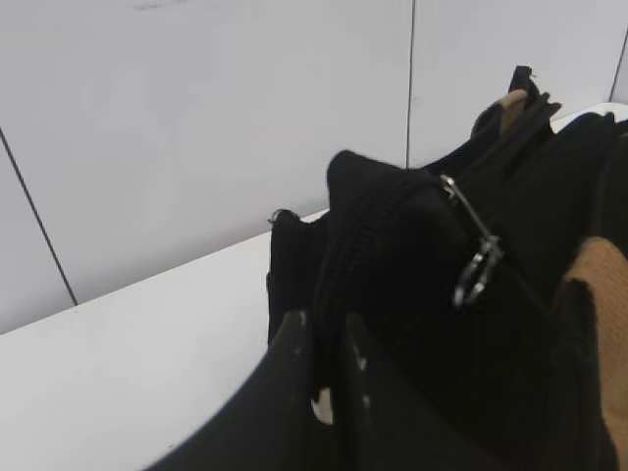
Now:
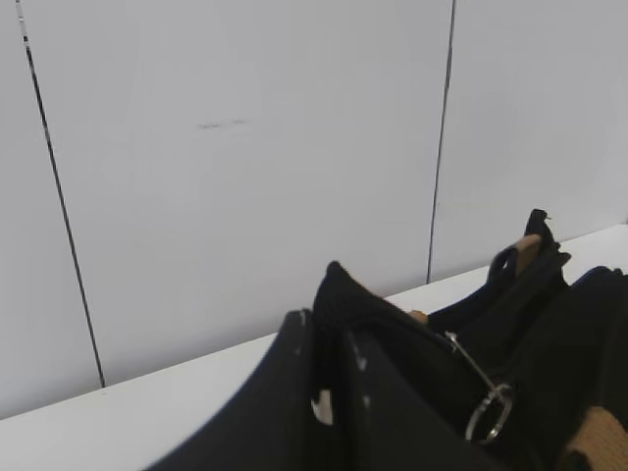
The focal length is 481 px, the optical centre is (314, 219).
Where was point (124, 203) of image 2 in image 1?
[60, 103]
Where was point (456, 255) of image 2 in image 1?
[435, 146]
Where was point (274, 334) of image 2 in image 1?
[250, 240]
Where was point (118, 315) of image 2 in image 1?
[76, 230]
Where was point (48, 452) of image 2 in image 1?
[21, 374]
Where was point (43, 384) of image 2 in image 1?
[8, 308]
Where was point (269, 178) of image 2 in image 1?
[224, 66]
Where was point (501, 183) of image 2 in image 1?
[480, 64]
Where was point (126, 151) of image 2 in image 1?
[51, 39]
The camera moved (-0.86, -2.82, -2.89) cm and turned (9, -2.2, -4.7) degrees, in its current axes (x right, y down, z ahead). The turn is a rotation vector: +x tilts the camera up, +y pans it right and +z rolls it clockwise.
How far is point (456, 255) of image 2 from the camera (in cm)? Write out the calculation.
In image 1: (435, 146)
Lens distortion: small
With the camera's turn undone = (435, 146) rotated by (-9, 2.2, 4.7) degrees = (456, 233)
Disparity in y = 233 - 255 = -22 px
Pixels from centre = 233 - 219 = 14 px
Depth = (focal length * move down - pixels from centre * move ahead) / disparity = (481 * (-2.82) - 14 * (-2.89)) / (-22) = (-1356.42 - (-40.46)) / (-22) = -1315.96 / (-22) = 59.8 cm
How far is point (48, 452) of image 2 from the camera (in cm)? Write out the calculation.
In image 1: (21, 374)
Lens distortion: small
With the camera's turn undone = (21, 374) rotated by (-9, 2.2, 4.7) degrees = (14, 432)
Disparity in x = 14 - 48 = -34 px
Pixels from centre = 14 - 314 = -300 px
Depth = (focal length * move right - pixels from centre * move ahead) / disparity = (481 * (-0.86) - (-300) * (-2.89)) / (-34) = (-413.66 - 867) / (-34) = -1280.66 / (-34) = 37.7 cm
